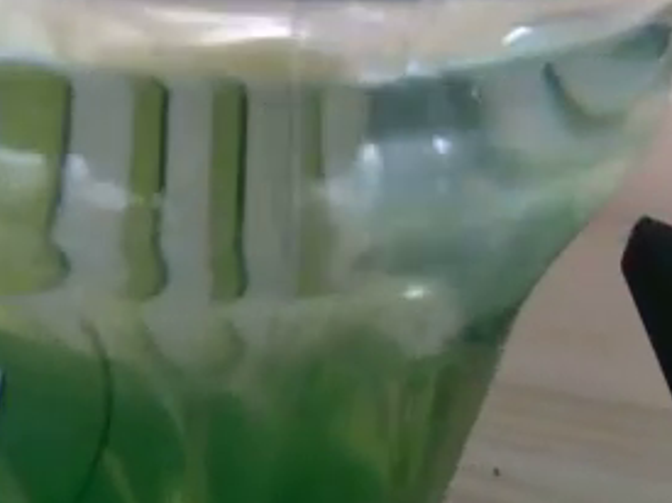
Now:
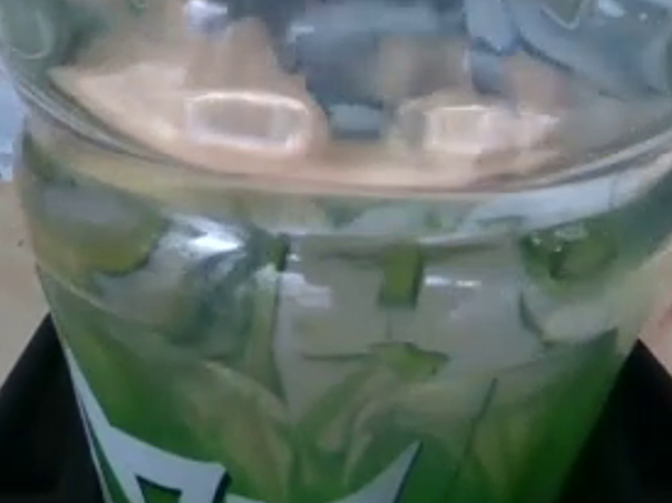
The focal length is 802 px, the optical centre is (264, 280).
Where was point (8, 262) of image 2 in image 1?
out of view
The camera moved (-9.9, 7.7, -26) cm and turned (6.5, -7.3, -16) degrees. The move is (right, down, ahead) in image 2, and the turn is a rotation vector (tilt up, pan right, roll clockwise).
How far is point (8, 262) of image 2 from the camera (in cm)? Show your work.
Match in image 1: out of view, so can't triangulate
Depth ≈ 37.5 cm
